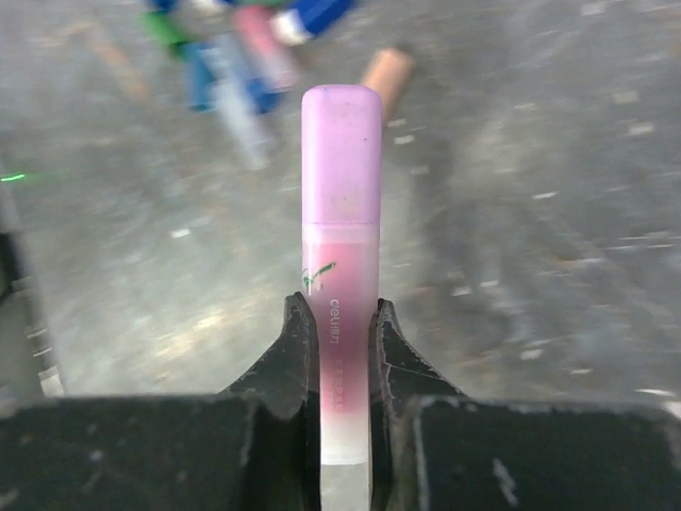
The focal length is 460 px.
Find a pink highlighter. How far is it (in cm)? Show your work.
Position in the image: (342, 106)
Edge pixels: (302, 275), (378, 275)
Size in the image = 378 − 302 = 76 px
Actual size ≈ 2.2 cm
Distance from the camera = focal length × actual size ÷ size in the image = 460 × 2.2 ÷ 76 = 13.3 cm
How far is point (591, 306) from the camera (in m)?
0.146
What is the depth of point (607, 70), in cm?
14.0
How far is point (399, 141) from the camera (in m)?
0.176
